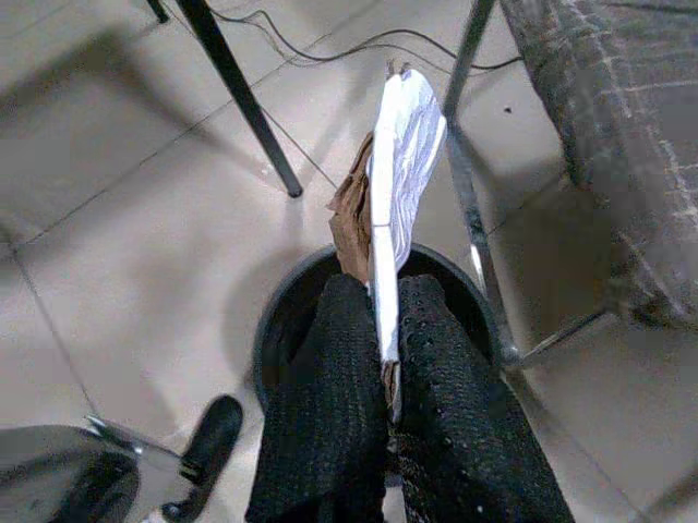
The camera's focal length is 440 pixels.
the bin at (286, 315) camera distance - 49.1 cm.
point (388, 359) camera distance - 6.9 cm.
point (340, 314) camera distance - 7.5 cm.
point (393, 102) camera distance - 10.2 cm.
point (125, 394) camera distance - 70.8 cm.
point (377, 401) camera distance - 6.2 cm.
